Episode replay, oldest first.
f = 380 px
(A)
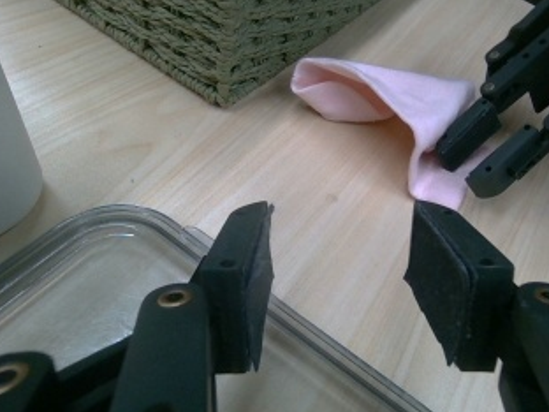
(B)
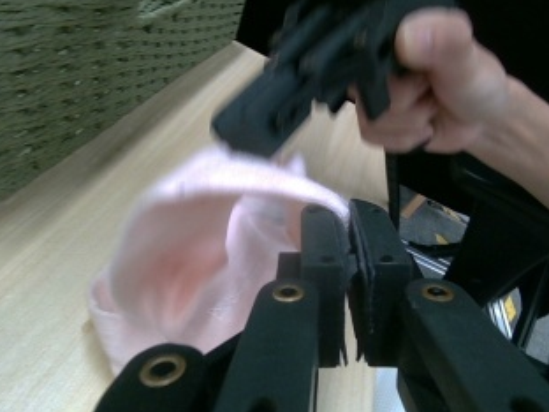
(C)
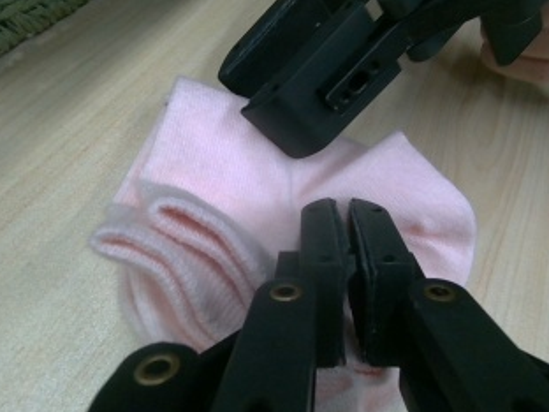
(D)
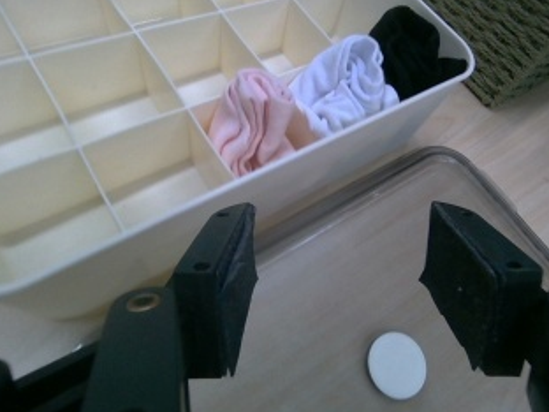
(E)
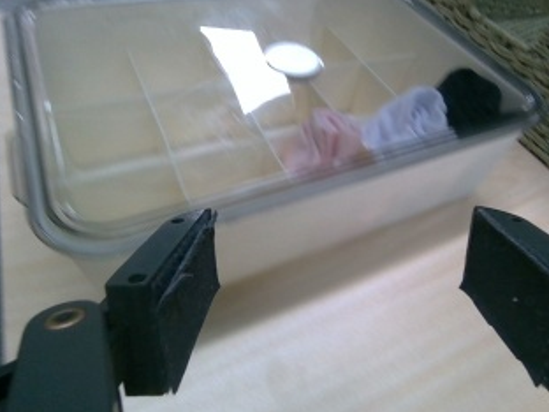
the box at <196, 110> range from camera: 276 millimeters
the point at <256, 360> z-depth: 201 millimeters
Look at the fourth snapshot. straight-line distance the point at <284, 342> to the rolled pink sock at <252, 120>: 122 millimeters
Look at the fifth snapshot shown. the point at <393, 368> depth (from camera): 203 millimeters
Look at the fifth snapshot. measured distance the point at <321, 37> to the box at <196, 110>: 150 millimeters
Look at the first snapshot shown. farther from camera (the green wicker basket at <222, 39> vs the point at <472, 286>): The green wicker basket at <222, 39>
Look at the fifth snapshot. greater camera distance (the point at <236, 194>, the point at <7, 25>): The point at <7, 25>
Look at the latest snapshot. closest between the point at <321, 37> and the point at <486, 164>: The point at <486, 164>
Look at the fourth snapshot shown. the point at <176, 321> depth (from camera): 65 millimeters
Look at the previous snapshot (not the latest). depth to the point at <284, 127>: 208 millimeters
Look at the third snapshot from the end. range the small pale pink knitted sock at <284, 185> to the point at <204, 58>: 66 millimeters
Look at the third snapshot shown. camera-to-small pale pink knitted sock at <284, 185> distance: 102 millimeters
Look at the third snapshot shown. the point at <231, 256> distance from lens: 89 millimeters
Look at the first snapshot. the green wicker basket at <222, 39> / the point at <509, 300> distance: 163 millimeters
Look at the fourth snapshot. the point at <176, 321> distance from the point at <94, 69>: 217 millimeters
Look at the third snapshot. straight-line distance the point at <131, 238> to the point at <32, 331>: 31 millimeters
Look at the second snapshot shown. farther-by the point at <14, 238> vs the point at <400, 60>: 38 millimeters
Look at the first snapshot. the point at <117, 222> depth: 162 millimeters
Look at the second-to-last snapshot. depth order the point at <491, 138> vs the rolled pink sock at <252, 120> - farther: The point at <491, 138>
